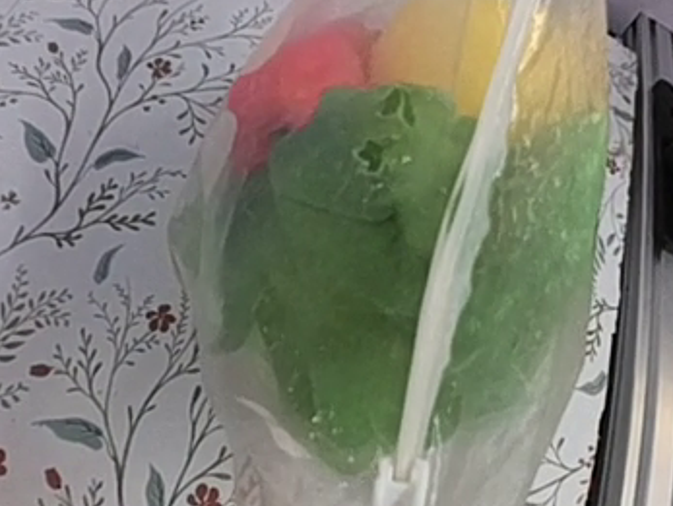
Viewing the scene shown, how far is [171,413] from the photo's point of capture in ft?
0.932

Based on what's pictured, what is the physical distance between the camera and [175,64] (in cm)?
38.5

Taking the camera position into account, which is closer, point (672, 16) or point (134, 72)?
point (134, 72)

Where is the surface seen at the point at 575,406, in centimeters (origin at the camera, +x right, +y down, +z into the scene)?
(13.3, 8.5, 34.7)

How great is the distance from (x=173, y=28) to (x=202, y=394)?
0.239 meters

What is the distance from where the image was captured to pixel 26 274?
29.5 cm

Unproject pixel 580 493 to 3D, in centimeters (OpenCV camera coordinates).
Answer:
(13.0, 12.9, 32.1)

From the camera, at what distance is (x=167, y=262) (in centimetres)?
32.0

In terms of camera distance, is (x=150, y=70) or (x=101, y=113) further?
(x=150, y=70)

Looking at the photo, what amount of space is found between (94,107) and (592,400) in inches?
12.97

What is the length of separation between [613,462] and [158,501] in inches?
9.66

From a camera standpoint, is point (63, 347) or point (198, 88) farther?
point (198, 88)

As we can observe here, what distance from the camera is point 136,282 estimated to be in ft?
1.018

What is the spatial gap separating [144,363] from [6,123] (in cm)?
15.9

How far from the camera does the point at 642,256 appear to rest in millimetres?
426

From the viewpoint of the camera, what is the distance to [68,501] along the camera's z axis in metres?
0.251

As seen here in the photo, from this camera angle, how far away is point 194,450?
278mm
